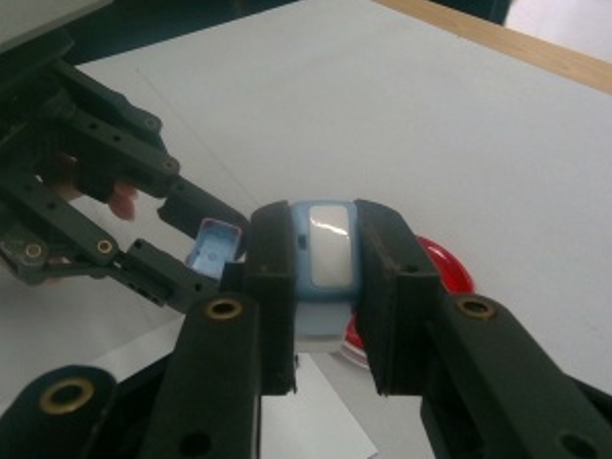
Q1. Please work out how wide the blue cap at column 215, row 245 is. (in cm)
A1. 1.7cm

